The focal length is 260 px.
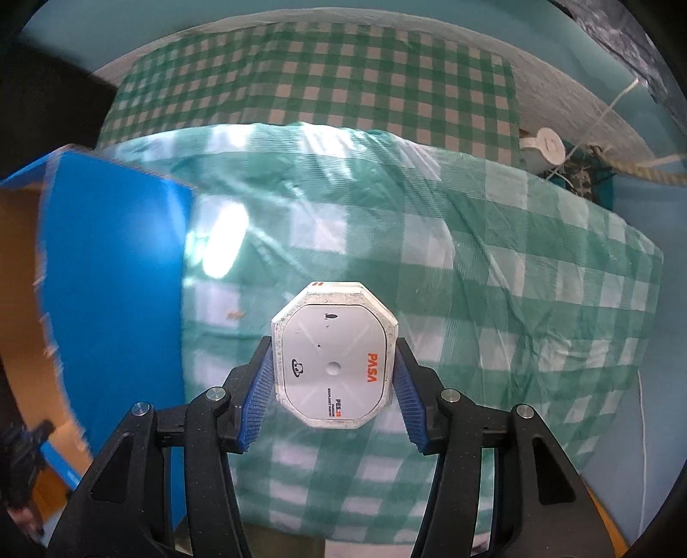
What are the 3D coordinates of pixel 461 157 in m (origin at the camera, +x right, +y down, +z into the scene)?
(0.082, -0.077, 0.142)

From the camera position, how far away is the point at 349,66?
1.456 ft

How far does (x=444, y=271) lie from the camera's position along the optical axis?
0.151 meters

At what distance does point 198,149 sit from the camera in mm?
157

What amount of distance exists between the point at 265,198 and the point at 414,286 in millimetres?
107

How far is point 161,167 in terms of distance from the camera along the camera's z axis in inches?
6.35

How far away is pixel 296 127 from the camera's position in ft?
0.491

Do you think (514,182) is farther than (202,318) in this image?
No

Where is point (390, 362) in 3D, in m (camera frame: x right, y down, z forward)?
(0.025, 0.036, 0.106)

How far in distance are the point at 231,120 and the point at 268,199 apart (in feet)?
1.543

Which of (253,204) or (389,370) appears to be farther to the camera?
(253,204)

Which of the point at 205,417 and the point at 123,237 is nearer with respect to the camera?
the point at 205,417

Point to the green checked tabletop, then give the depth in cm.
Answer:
(493, 265), 14.7 cm

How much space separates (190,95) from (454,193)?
2.329 feet

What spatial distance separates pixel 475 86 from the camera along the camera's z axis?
16.24 inches

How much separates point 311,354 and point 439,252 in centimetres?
9.7

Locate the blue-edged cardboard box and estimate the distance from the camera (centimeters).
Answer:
(111,274), 9.8 centimeters

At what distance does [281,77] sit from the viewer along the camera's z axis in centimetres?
45.0

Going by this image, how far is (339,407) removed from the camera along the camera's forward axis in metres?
0.107
